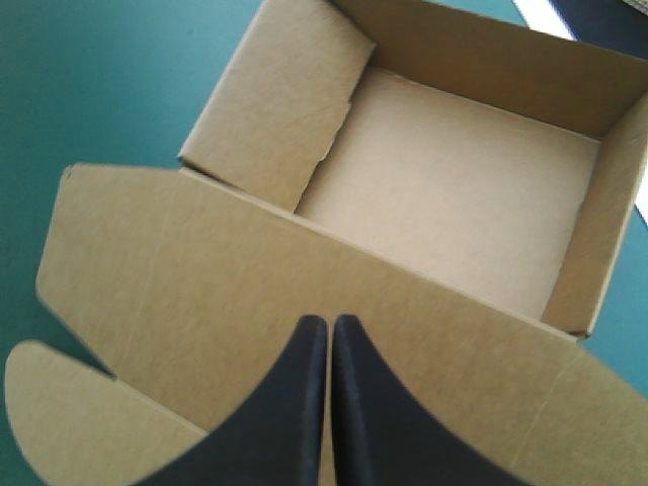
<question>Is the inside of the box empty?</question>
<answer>Yes, it's empty.</answer>
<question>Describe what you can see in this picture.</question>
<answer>An open brown cardboard box with nothing in it lies on a teal surface, with its wide lid folded out towards the camera. Two dark, pointed gripper fingers reach in from the bottom edge. A white strip and something dark blue show at the top right.</answer>
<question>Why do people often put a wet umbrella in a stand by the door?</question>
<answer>It keeps the dripping water in one place so the floor doesn't get wet and slippery.</answer>
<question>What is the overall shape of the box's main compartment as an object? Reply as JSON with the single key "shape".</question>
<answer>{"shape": "rectangular"}</answer>
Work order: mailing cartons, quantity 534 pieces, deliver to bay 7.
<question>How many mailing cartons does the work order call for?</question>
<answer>The work order calls for 534 pieces.</answer>
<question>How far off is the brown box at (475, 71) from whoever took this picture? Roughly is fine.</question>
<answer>16 inches</answer>
